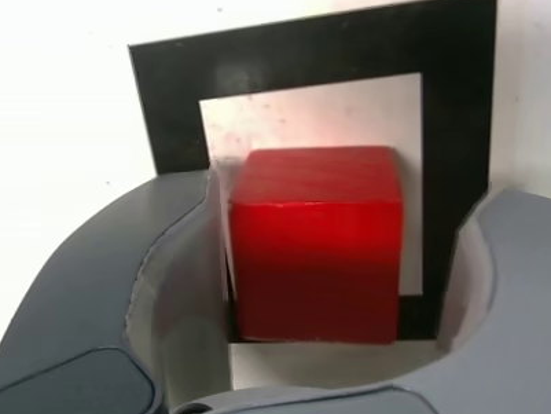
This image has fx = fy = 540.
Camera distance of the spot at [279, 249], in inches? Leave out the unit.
5.0
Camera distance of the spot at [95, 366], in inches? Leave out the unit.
2.8
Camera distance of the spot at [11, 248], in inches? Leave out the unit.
7.3
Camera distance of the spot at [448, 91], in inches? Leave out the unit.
6.0
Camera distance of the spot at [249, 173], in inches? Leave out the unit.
5.7
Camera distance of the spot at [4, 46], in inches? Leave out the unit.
6.1
